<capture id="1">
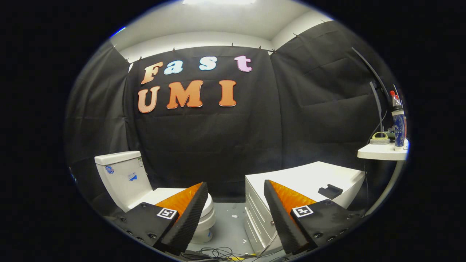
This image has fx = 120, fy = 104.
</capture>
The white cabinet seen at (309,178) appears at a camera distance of 0.44 metres.
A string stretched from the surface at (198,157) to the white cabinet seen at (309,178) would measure 1.15 metres.
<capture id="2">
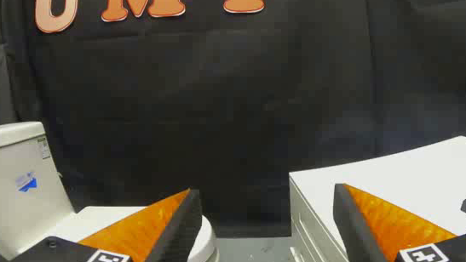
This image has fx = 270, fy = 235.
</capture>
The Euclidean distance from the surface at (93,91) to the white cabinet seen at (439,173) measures 1.47 metres.
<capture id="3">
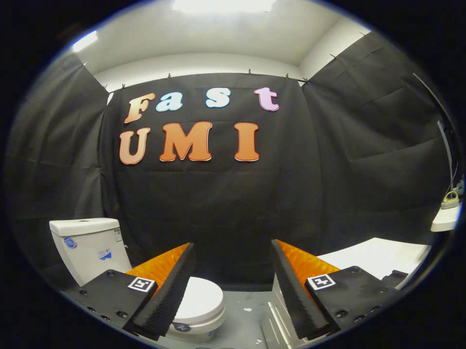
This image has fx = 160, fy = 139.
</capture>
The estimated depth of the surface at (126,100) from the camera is 1.28 metres.
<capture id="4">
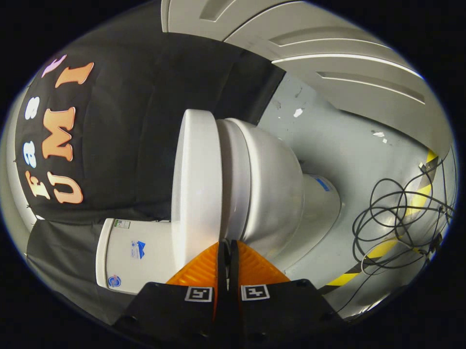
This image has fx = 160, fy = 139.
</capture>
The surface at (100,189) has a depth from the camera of 0.96 metres.
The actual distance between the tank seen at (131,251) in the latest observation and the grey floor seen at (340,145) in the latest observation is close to 0.92 metres.
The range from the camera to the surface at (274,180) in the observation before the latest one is 1.18 metres.
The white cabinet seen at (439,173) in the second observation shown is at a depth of 0.45 metres.
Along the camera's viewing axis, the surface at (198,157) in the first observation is 1.27 metres out.
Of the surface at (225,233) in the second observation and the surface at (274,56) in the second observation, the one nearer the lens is the surface at (274,56) in the second observation.
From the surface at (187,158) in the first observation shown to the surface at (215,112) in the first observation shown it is 0.69 metres.
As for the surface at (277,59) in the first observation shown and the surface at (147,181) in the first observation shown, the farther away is the surface at (277,59) in the first observation shown.
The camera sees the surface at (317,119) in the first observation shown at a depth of 0.88 metres.
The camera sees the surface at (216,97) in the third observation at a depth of 1.26 metres.
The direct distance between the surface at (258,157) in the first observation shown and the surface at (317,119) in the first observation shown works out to 0.81 metres.
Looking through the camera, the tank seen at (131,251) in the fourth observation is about 0.39 metres away.
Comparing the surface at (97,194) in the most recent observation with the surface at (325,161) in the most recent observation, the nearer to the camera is the surface at (325,161) in the most recent observation.
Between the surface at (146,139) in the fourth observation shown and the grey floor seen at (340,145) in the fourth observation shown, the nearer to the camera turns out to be the grey floor seen at (340,145) in the fourth observation shown.
